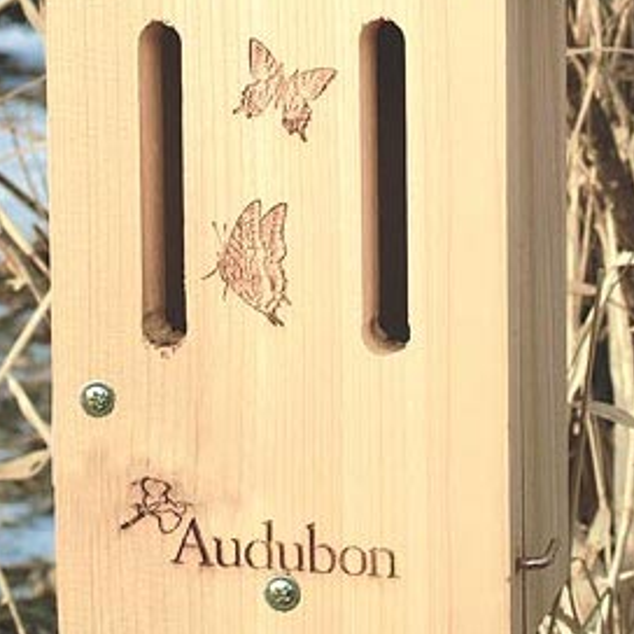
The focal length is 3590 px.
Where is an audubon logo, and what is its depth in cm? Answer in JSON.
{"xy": [255, 546], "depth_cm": 80.0}
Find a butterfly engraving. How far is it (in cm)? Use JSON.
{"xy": [255, 259], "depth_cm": 79.4}
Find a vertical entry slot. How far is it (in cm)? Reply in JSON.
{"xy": [383, 187], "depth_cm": 84.1}
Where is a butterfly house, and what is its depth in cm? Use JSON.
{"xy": [299, 52], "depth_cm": 78.5}
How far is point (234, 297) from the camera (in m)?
0.798
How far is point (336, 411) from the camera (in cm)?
79.1
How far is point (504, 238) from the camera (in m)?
0.774
